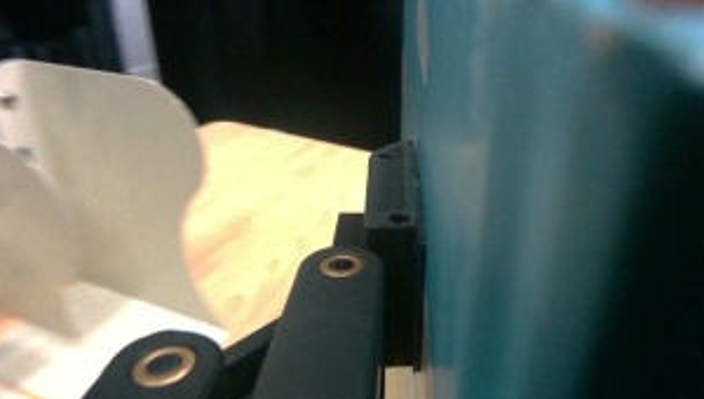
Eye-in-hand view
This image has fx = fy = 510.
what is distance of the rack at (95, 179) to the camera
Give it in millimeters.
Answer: 347 mm
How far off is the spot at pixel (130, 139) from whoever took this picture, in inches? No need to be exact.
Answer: 12 in
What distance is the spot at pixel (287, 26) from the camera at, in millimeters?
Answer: 1512 mm
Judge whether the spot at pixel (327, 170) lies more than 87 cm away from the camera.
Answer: No
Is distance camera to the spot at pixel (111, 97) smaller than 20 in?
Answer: Yes
